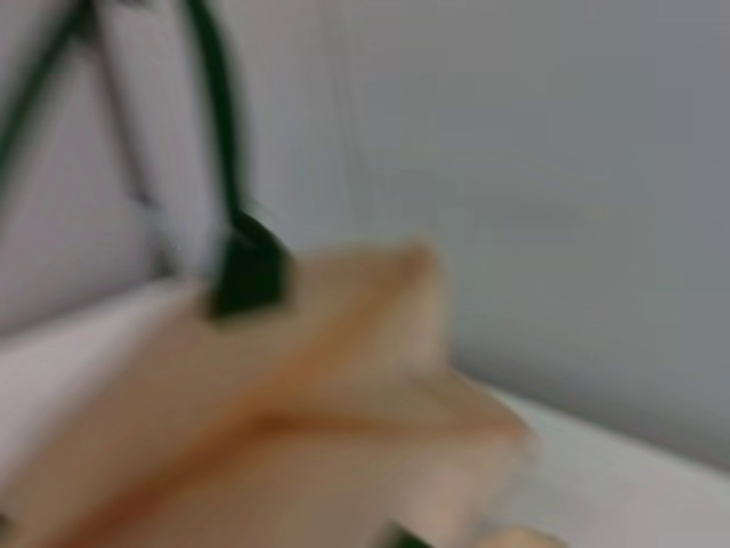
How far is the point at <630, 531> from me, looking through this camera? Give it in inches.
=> 14.7 inches.
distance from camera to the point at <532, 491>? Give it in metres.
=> 0.412 metres.
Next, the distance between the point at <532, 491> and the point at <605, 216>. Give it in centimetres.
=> 17.3 centimetres.
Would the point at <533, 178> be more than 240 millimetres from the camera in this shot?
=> Yes.
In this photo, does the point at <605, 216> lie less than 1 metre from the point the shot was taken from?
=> Yes.
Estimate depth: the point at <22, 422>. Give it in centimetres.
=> 61.2 centimetres.
